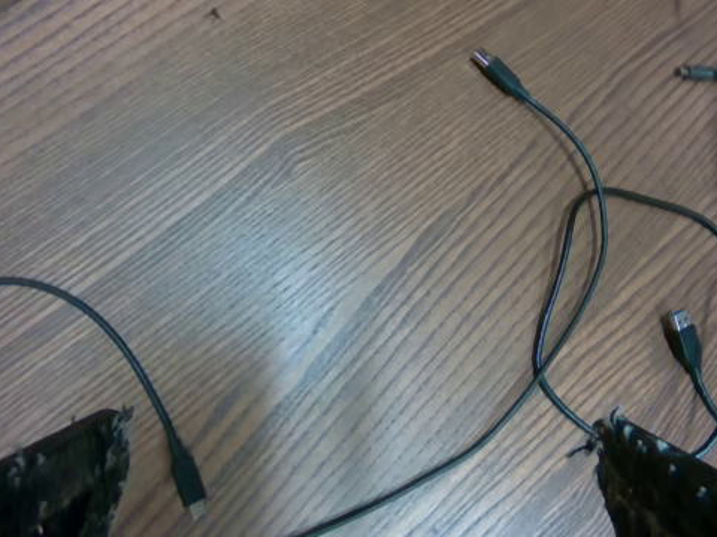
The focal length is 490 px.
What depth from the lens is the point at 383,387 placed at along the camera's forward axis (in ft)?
0.96

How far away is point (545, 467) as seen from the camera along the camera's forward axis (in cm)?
30.6

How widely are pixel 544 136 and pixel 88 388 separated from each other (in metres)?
0.33

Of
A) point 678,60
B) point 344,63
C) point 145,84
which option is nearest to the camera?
point 145,84

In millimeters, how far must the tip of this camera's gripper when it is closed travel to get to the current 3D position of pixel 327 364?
197

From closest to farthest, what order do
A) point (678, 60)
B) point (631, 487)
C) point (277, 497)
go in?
point (631, 487), point (277, 497), point (678, 60)

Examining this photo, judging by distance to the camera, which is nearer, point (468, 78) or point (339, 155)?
point (339, 155)

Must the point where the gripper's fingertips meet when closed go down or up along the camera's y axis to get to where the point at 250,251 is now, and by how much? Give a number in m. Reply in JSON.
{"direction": "up", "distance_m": 0.044}

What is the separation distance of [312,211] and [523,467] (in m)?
0.21

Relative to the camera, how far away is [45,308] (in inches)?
10.38

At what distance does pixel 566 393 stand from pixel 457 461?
8.9 cm

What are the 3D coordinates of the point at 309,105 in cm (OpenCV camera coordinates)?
(-3.1, -10.6, 31.4)

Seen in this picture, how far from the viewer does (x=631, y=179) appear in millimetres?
358

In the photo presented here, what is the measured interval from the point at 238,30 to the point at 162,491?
0.28 m

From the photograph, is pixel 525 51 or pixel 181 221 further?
pixel 525 51

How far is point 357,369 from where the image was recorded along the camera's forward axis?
29.3 cm

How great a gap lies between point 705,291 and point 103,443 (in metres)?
0.41

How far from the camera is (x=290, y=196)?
11.88 inches

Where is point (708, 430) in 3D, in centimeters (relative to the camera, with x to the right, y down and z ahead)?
(25.0, 11.6, 33.6)

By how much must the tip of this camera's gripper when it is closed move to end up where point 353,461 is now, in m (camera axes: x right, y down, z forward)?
(-0.004, 0.079, 0.188)

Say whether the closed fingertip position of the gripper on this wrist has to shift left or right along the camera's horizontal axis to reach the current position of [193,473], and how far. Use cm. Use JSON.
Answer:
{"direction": "left", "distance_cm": 8.9}

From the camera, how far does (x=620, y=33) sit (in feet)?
1.24

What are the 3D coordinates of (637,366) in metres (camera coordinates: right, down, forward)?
(0.195, 0.068, 0.332)

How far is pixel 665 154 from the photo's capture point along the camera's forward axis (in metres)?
0.37

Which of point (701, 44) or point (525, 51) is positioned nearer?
point (525, 51)

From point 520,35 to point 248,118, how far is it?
213 mm

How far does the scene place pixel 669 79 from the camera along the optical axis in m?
0.38
